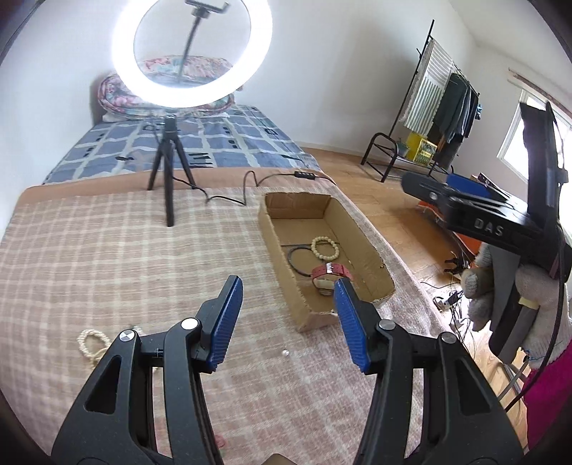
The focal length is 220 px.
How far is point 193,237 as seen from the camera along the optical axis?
37.1 centimetres

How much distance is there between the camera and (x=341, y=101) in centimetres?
171.1

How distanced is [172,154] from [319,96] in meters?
1.653

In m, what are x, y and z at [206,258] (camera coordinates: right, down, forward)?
(-0.134, 0.055, 0.345)

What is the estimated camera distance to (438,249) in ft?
4.018

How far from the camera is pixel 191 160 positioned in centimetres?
61.3

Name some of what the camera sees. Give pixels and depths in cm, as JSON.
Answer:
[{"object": "plaid blanket", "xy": [107, 258], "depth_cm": 27.6}]

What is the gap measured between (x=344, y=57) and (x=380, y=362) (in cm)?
202.4

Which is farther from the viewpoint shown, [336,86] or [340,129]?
[340,129]

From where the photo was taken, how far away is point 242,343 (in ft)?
0.842

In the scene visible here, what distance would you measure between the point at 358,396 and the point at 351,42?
6.927 feet

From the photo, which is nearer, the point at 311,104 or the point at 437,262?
the point at 437,262

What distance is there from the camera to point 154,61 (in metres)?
0.673

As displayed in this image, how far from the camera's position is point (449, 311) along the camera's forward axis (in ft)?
2.670

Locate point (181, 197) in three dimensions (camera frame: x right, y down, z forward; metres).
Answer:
(-0.232, -0.061, 0.444)

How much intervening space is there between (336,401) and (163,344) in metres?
0.269

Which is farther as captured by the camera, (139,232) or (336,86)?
(336,86)

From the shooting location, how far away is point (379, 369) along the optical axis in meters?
0.062
